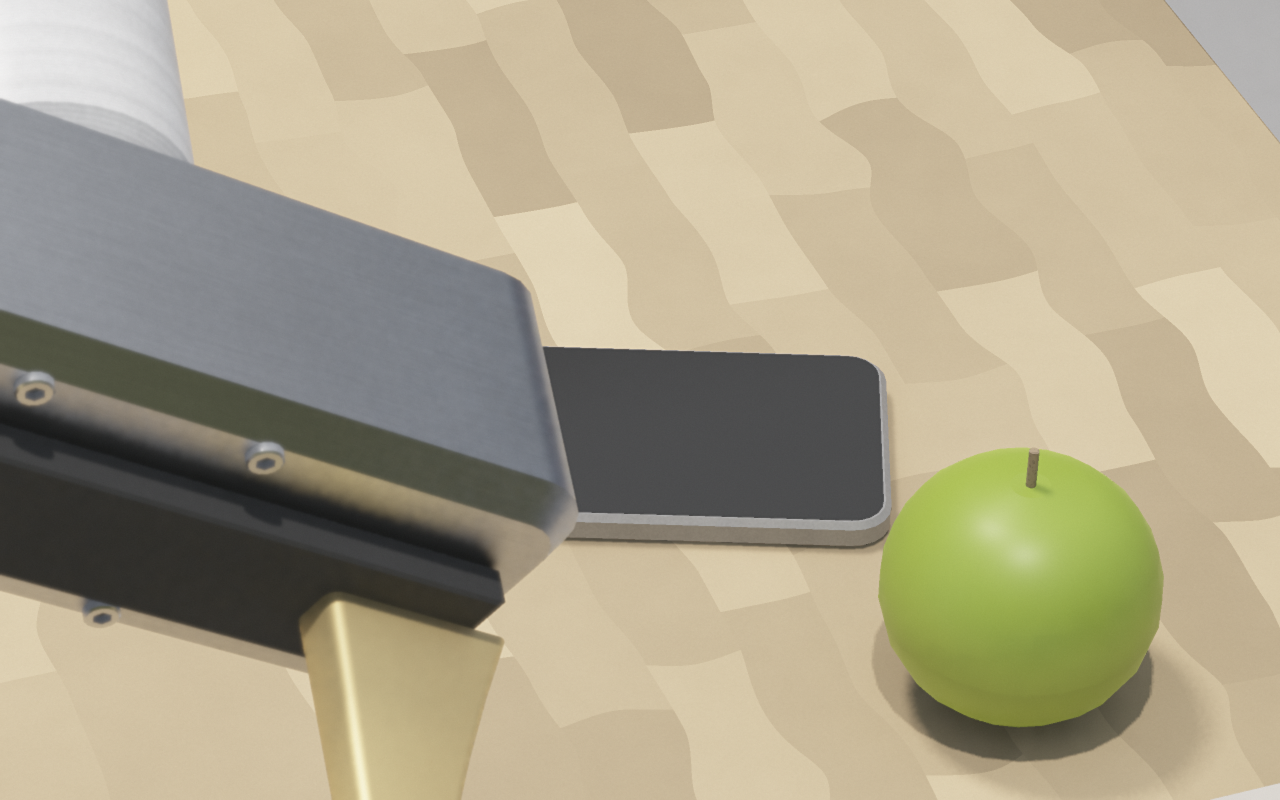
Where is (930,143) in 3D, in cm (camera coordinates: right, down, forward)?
(8.2, -7.3, 125.5)

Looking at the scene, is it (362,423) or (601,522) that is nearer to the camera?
(362,423)

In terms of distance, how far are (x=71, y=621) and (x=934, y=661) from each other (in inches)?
8.41

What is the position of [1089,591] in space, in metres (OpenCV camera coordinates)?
(0.104, 0.044, 1.021)

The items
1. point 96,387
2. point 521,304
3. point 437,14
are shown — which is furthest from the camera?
point 437,14

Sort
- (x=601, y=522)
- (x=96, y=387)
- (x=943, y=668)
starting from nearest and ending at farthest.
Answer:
(x=96, y=387), (x=943, y=668), (x=601, y=522)

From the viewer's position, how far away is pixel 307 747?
3.435ft

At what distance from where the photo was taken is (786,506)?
111.0cm

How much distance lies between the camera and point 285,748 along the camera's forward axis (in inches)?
41.20

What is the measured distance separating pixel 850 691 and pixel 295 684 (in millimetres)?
134

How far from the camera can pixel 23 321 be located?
0.53m

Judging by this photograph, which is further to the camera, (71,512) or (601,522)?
(601,522)

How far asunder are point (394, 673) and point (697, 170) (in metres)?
0.68

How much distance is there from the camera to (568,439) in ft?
3.71

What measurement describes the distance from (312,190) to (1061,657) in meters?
0.30

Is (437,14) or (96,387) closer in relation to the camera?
(96,387)

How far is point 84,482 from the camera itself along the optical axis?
0.54 meters

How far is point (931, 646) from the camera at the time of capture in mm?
1030

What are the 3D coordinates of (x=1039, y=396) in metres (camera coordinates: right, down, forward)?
(0.105, -0.001, 1.162)

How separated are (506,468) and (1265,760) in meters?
0.51

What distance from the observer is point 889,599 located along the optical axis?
1.04 metres

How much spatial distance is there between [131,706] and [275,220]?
503 millimetres

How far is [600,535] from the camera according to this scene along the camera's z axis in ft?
3.64
